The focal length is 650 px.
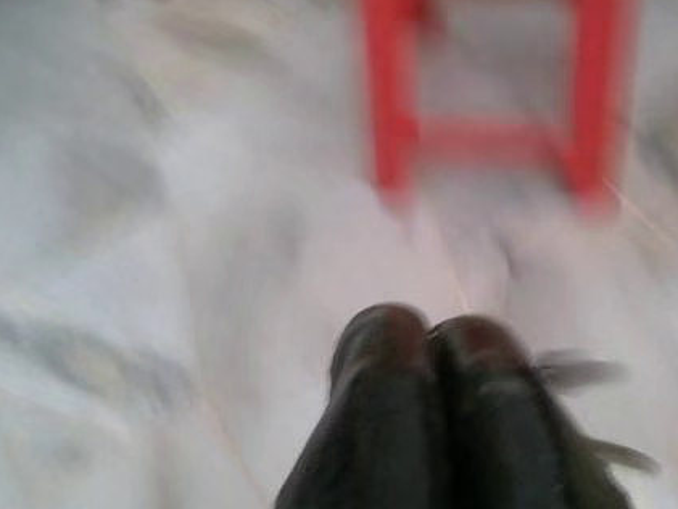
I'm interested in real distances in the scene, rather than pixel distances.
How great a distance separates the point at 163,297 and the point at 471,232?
1.456 feet

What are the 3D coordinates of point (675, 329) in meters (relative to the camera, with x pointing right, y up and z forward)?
(0.418, -0.092, 0.767)

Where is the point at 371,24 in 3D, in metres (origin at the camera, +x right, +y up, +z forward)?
(0.036, 0.250, 0.726)

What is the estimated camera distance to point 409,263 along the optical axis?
883 mm

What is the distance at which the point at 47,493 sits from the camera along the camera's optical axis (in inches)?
32.94

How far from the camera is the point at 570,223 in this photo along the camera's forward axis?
2.830 ft

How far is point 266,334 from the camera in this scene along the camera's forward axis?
2.876 feet

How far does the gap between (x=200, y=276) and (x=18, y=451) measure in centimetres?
32.8

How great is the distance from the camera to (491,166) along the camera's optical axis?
0.936 metres

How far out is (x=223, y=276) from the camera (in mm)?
939

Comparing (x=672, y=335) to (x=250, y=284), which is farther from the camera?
(x=250, y=284)

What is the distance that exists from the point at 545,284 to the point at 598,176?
156mm

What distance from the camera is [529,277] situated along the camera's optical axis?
83.7cm

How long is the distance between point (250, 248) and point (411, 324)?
0.880m

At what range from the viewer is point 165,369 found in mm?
885

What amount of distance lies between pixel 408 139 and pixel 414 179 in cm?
12.0

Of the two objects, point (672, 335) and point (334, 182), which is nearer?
point (672, 335)

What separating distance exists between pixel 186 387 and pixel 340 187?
359 millimetres

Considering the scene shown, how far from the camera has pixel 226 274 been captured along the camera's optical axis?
0.940 metres

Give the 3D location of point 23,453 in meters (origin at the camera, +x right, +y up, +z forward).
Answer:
(-0.413, -0.263, 0.872)
